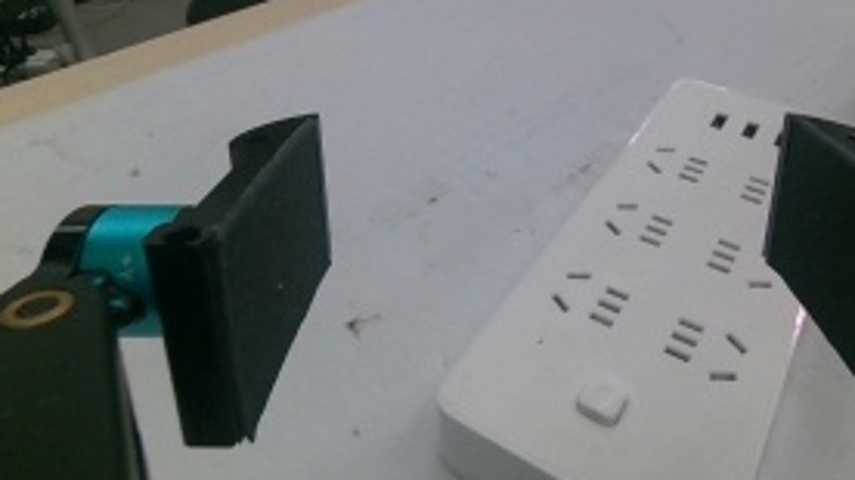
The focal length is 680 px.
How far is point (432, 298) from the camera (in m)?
0.262
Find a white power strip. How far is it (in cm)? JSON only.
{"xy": [611, 391], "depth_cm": 19.1}
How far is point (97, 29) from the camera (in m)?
1.981
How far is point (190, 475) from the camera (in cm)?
20.7
